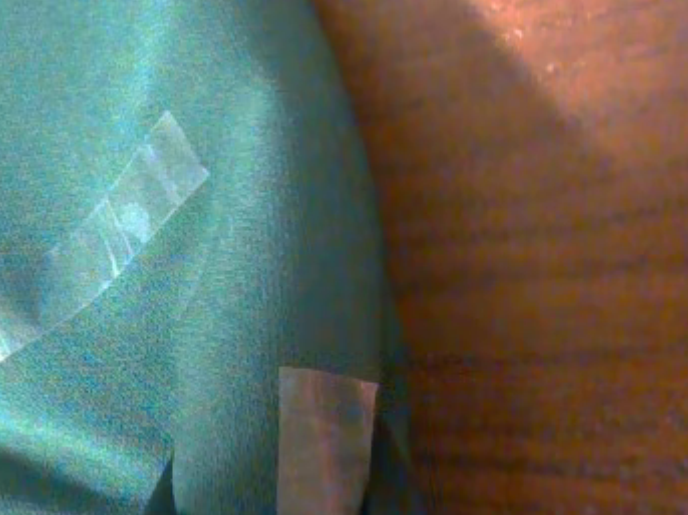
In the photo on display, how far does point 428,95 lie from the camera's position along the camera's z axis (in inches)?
4.27

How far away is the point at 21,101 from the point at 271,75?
0.211 ft

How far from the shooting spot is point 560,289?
99mm

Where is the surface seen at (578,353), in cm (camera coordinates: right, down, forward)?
(3.4, 1.4, 9.8)

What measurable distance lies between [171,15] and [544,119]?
69 millimetres

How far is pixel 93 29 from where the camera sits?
0.128 metres

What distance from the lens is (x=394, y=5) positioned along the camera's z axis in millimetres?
112

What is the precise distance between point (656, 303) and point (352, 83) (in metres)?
0.060

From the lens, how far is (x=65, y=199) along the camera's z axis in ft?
0.414

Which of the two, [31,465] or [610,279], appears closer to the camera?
[610,279]

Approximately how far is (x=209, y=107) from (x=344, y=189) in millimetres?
30

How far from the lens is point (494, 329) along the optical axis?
0.338ft

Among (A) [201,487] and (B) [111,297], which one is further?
(B) [111,297]

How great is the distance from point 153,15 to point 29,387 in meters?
0.075

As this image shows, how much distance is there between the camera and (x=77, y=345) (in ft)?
0.390

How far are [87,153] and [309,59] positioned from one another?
50mm

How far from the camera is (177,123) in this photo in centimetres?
11.5

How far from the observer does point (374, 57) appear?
11.3 centimetres

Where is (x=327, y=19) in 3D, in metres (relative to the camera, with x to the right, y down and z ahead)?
(-0.003, -0.044, 0.117)

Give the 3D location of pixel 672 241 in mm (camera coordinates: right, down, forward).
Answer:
(45, -2, 93)
